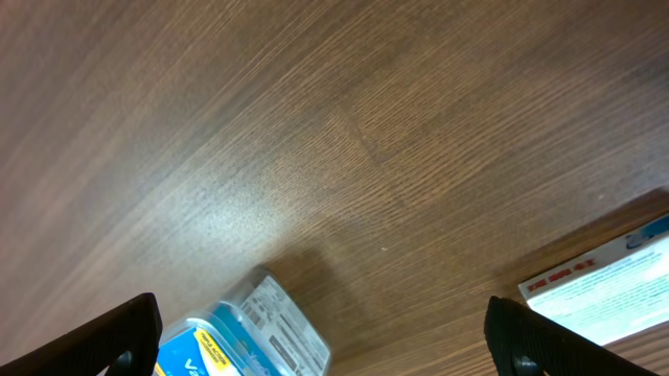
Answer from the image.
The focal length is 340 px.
> Where along the depth axis is the point at (321, 175), counting from the camera? Answer in millimeters.
277 millimeters.
> If I'm looking through this camera, how far away is the point at (541, 300)? Answer in millimeters.
236 millimeters.
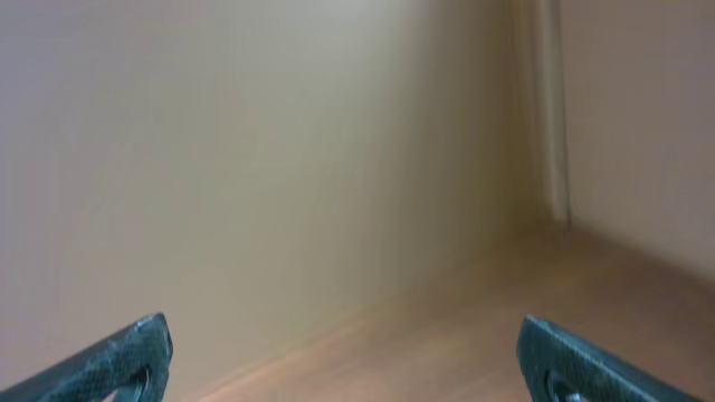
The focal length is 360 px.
> Where along the depth axis is the point at (68, 32), counting from the camera? Answer in millimeters.
410 millimeters.
> If I'm looking through this camera, how far away is the point at (30, 125)? Answer in millimeters.
425 millimeters.
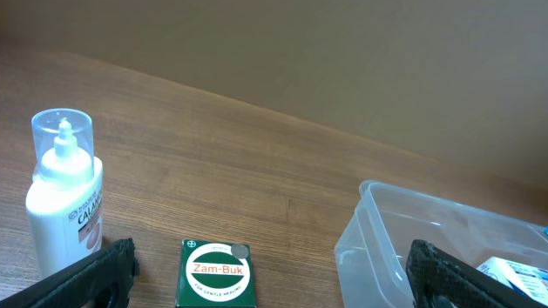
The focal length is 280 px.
> Where along the depth axis is the point at (402, 245), counting from the camera? Answer in millimeters.
346 millimeters.
> If I'm looking through this camera, how far away is the point at (49, 67)? Answer in millimeters.
481 millimeters.
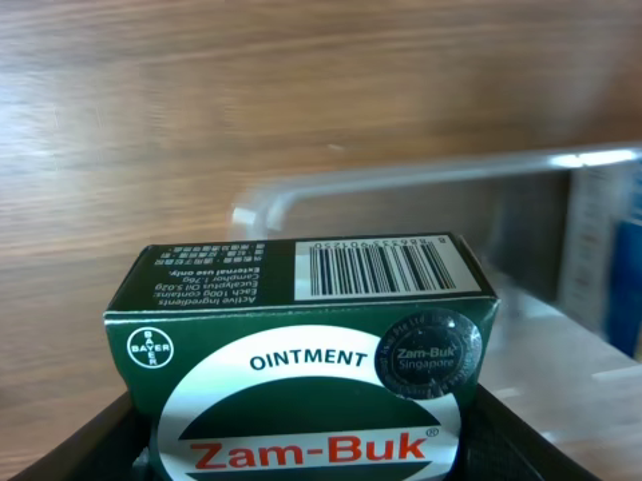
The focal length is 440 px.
> Where along the depth axis is the point at (480, 72), counting from the camera? Answer in millimeters.
255 millimeters.
> If I'm looking through this camera, how far away is the point at (355, 337)? Answer in millimeters.
68 millimeters.
